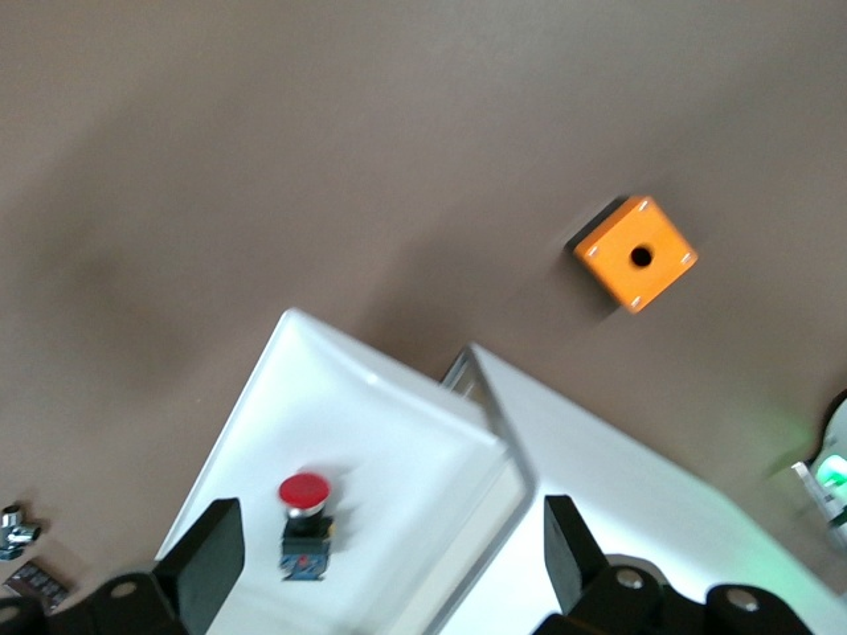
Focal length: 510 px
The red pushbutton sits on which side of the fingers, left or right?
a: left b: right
a
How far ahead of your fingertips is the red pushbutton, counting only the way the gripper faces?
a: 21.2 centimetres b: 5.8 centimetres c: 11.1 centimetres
a
